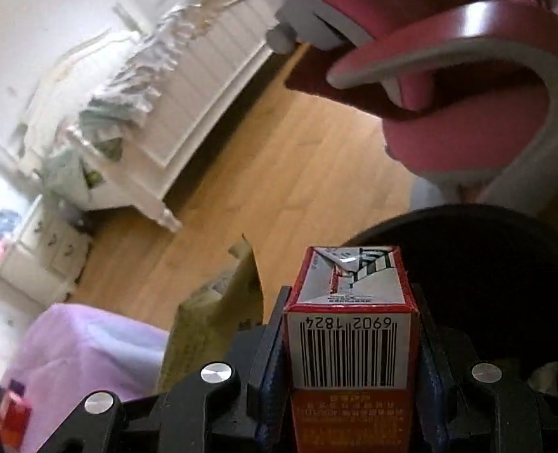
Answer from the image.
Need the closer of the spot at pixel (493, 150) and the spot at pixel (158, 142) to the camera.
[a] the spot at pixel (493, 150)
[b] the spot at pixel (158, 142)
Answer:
[a] the spot at pixel (493, 150)
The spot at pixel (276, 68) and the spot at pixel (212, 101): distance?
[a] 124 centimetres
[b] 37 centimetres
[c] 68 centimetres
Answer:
[c] 68 centimetres
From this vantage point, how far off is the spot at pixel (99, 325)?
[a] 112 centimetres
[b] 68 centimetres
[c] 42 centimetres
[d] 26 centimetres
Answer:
[c] 42 centimetres
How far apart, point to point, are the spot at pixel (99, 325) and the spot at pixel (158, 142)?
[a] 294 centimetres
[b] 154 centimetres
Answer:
[b] 154 centimetres
